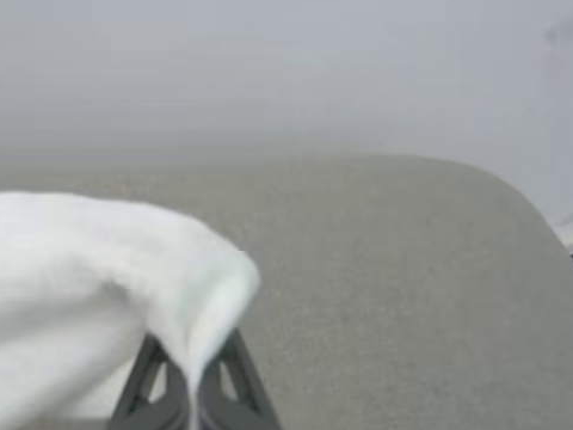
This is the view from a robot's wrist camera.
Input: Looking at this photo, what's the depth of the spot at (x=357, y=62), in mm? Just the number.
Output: 581
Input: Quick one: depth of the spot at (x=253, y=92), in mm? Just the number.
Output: 577
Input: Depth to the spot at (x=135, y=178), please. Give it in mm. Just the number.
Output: 435
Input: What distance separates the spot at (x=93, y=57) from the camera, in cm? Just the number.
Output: 51.8
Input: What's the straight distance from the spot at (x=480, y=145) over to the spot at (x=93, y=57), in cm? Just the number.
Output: 41.6
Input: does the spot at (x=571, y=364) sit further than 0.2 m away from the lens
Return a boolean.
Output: True
